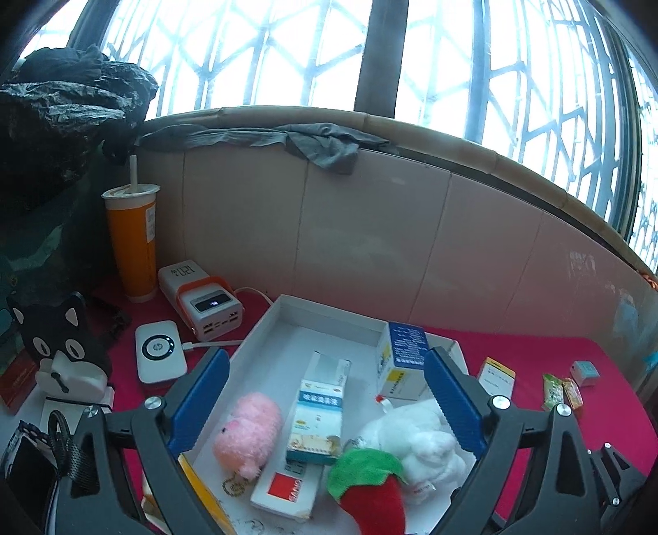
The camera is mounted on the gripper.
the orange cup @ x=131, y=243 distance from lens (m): 0.269
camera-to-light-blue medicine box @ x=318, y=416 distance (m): 0.171
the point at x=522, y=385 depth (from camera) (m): 0.281
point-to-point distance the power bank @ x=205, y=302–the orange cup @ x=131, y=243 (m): 0.140
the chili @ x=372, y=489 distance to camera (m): 0.123
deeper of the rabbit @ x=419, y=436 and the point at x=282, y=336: point at x=282, y=336
